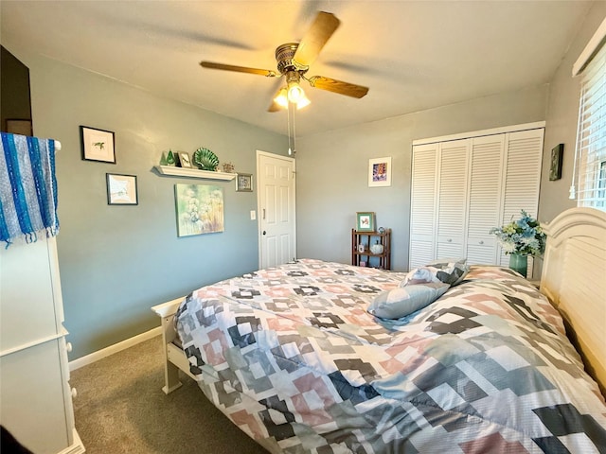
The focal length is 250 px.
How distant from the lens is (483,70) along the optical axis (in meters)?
2.14

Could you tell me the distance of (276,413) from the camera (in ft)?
3.75

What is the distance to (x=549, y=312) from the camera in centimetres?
116

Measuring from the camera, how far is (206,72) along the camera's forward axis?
213 centimetres

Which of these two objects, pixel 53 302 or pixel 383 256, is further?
pixel 383 256

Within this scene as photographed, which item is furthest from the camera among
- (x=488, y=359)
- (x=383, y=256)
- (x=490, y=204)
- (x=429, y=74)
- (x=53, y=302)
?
(x=383, y=256)

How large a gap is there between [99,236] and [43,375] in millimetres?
1273

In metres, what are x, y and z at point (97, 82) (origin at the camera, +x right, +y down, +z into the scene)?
(-1.76, -1.23, 2.14)

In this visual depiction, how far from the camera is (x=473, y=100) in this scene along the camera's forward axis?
275cm

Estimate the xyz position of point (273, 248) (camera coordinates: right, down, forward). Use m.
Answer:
(-0.47, 0.34, 3.98)

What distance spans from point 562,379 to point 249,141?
357cm

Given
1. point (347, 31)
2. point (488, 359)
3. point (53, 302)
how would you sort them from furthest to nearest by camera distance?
point (347, 31), point (53, 302), point (488, 359)

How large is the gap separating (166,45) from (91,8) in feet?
1.38

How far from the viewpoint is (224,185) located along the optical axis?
127 inches

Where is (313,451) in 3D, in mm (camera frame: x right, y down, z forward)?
(45, 936, 1044)

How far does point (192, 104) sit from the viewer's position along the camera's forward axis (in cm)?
281

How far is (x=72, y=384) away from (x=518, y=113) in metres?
4.65

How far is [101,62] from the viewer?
1.99 m

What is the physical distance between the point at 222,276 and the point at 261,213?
1.07 metres

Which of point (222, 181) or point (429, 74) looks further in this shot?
point (222, 181)

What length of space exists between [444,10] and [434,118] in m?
1.72

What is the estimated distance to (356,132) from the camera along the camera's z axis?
361 cm

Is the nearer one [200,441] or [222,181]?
[200,441]
